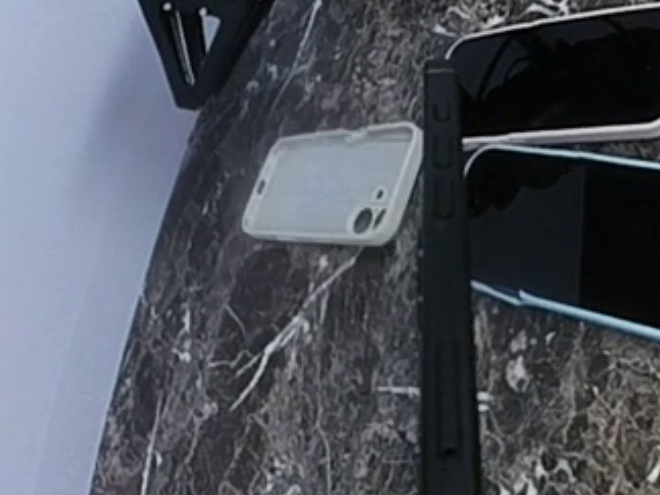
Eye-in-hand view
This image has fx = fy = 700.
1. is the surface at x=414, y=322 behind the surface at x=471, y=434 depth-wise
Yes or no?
yes
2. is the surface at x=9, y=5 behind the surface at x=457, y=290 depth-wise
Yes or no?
yes
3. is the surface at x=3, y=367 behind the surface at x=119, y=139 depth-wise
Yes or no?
no
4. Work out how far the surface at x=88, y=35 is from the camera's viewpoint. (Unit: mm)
603
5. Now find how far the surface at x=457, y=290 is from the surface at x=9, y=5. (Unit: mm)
582
